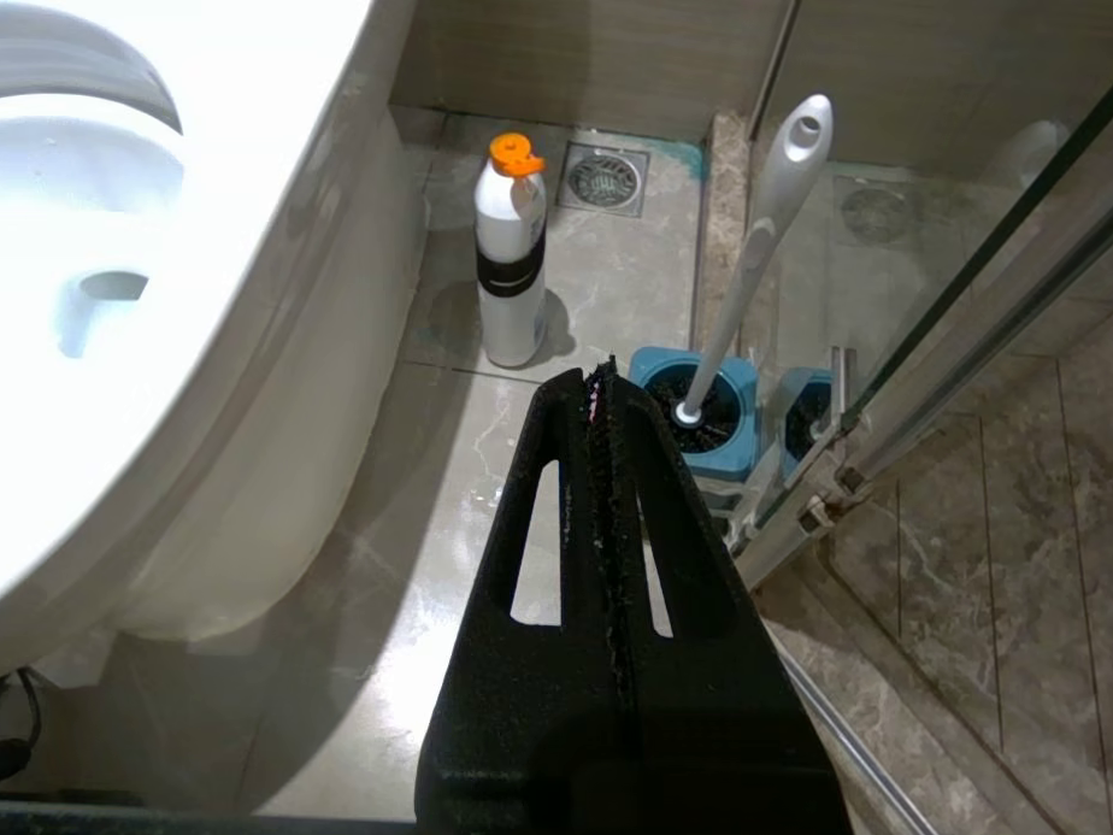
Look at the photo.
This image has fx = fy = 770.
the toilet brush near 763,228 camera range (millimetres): 395
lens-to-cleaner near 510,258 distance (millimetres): 636
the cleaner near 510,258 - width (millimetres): 58
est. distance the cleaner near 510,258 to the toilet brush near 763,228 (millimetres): 277
